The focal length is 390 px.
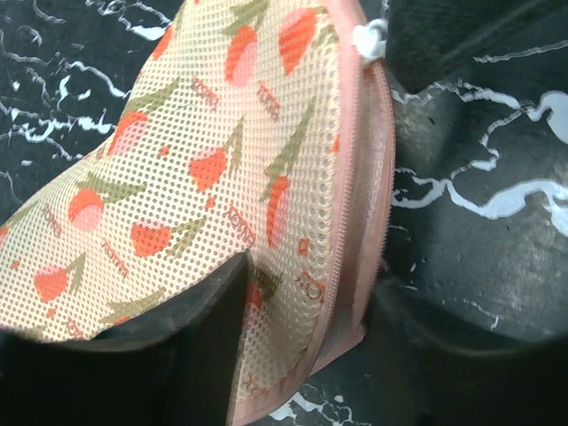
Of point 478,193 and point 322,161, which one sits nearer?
point 322,161

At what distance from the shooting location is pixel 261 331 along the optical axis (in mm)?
135

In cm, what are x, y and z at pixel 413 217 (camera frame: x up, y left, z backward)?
(-0.2, -6.4, -18.7)

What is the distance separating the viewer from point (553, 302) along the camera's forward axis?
163mm

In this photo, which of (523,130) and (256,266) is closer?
(256,266)

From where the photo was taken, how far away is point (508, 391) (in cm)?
4.1

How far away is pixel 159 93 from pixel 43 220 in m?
0.096

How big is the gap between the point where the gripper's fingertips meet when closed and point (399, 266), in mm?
65

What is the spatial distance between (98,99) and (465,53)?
24.9 centimetres

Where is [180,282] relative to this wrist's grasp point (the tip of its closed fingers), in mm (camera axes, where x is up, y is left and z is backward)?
(-11, 53, -24)

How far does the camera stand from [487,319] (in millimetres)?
173

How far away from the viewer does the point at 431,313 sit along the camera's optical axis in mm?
85

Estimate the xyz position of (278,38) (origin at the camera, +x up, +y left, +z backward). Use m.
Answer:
(0.060, 0.002, -0.133)

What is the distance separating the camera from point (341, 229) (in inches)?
4.34

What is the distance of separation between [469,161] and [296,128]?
0.101 meters

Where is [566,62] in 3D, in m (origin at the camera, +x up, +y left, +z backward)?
(0.068, -0.128, -0.165)

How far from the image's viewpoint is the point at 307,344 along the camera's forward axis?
4.60 inches

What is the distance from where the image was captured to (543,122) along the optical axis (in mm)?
167

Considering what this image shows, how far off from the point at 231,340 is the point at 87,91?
227 millimetres

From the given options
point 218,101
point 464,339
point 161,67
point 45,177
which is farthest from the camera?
point 45,177

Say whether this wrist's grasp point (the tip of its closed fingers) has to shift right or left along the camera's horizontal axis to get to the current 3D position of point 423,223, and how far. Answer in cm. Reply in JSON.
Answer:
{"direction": "right", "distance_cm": 6.1}

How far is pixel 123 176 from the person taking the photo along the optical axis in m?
0.188

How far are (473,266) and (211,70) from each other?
15.0 centimetres

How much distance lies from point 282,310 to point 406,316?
5.0cm

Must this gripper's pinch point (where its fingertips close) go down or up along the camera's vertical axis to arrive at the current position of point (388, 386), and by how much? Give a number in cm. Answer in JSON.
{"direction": "down", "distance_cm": 2.1}

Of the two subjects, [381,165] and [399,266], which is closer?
[381,165]

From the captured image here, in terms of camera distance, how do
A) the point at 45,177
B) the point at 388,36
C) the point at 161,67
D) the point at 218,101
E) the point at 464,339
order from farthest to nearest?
the point at 45,177, the point at 161,67, the point at 218,101, the point at 388,36, the point at 464,339
